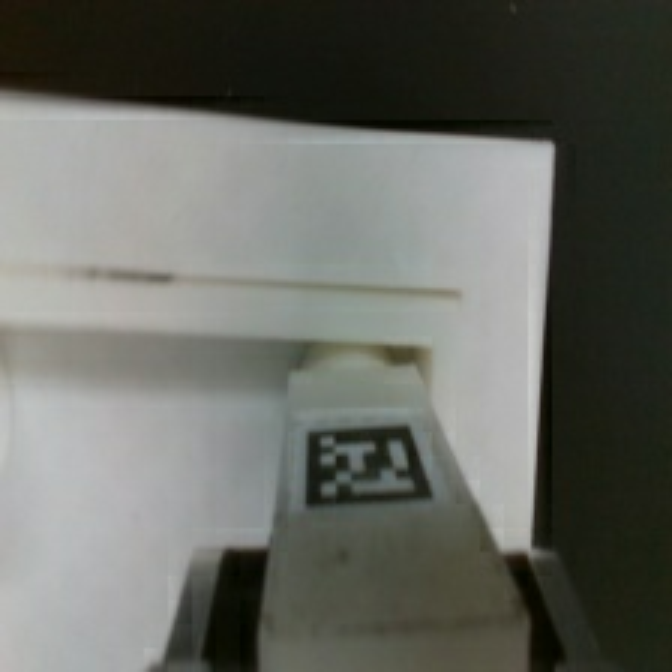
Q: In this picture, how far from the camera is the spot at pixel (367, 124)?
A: 136 mm
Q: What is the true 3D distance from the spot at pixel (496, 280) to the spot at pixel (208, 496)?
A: 90 mm
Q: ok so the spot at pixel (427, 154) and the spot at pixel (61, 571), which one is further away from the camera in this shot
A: The spot at pixel (61, 571)
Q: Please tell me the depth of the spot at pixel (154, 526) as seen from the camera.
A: 144 mm
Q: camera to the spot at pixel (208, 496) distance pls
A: 144 mm
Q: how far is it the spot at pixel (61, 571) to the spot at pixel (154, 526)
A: 30 mm
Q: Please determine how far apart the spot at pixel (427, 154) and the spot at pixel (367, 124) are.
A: 31 mm
